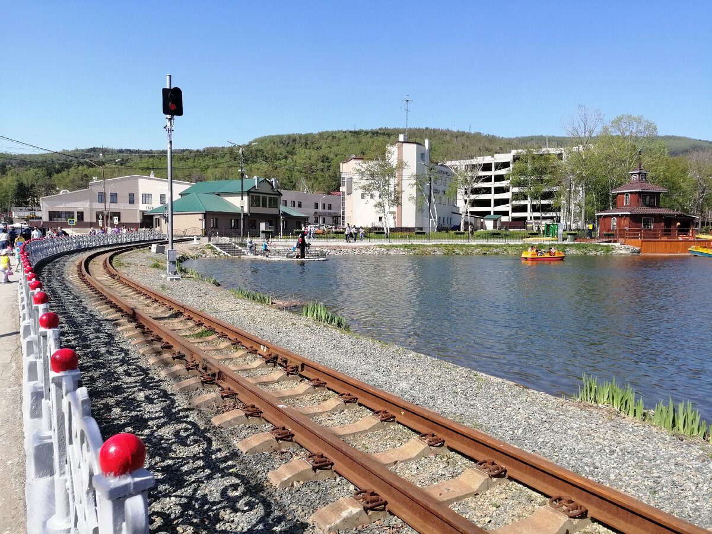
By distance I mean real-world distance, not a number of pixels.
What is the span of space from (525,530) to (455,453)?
56.8 inches

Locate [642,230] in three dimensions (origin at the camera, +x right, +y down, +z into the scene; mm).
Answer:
(34232, -4354, 61969)

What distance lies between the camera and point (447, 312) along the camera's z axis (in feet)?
61.5

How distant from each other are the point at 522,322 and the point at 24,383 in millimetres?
14072

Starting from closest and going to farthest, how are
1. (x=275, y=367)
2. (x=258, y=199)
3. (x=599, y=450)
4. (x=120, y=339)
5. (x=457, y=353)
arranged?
(x=599, y=450), (x=275, y=367), (x=120, y=339), (x=457, y=353), (x=258, y=199)

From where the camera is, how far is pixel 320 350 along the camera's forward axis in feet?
34.6

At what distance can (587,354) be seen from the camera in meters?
12.9

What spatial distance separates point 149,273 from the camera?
26.9 metres

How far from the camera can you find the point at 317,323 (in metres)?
14.3

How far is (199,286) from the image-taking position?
21.5 meters

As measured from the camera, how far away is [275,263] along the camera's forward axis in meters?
42.2

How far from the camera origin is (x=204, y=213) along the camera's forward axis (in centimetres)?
6800

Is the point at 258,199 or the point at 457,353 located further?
the point at 258,199

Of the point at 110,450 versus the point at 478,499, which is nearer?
the point at 110,450

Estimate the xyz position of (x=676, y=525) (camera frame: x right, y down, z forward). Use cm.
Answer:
(223, 180, 362)

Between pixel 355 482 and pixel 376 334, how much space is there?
10.1m

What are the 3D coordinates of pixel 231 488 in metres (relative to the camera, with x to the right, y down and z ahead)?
(-1.10, 1.94, 4.55)

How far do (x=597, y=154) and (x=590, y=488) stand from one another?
79.2m

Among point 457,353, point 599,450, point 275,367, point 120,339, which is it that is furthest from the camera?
point 457,353

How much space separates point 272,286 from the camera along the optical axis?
2645 cm

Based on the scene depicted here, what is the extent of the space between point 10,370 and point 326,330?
673 cm

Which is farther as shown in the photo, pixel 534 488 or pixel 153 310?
pixel 153 310

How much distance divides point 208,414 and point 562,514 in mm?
4097
